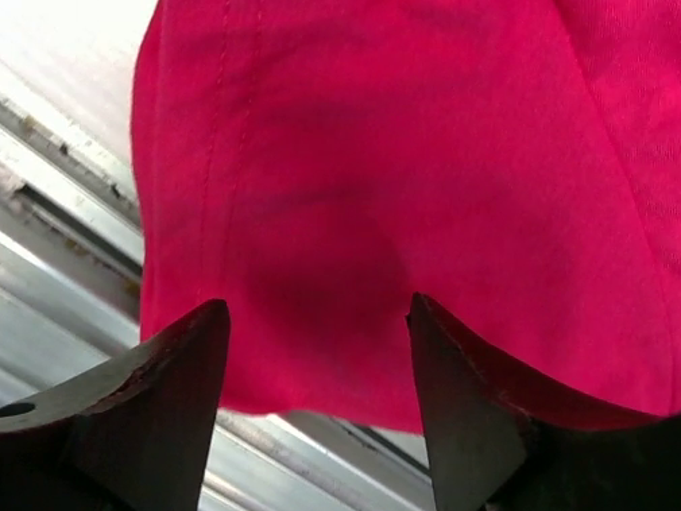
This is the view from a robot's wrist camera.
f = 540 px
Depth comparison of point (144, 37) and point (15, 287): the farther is point (15, 287).
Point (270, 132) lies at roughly 13.1 centimeters from the camera.
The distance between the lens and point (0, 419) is 6.9 centimeters.
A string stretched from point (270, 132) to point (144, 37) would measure 3.6 centimeters.
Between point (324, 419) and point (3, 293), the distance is 11.3 centimeters.
